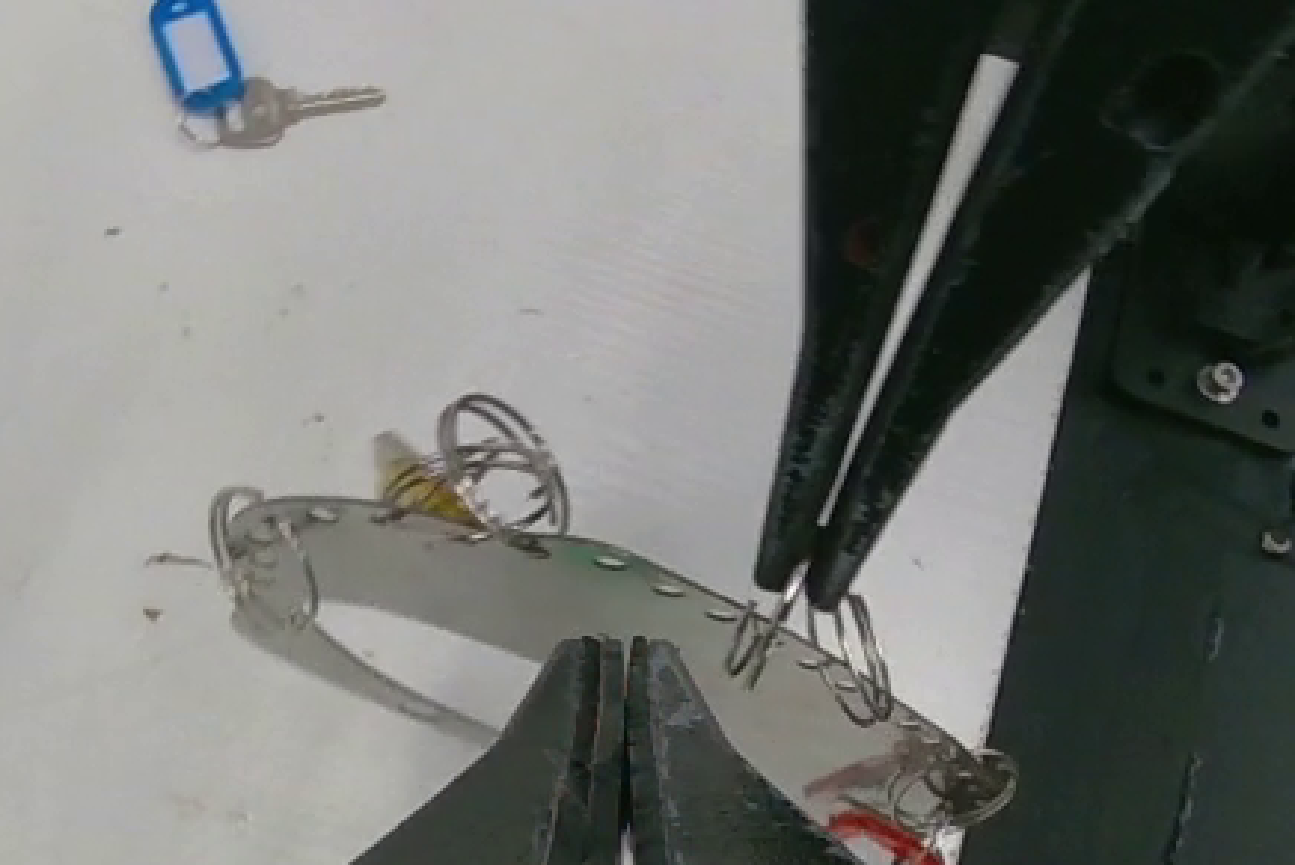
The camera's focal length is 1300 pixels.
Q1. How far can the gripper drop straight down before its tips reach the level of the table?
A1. Roughly 0.210 m

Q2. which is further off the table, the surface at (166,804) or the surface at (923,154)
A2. The surface at (923,154)

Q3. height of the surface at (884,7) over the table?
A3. Roughly 0.263 m

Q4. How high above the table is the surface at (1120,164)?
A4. Roughly 0.261 m

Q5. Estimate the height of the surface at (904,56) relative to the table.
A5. Roughly 0.260 m

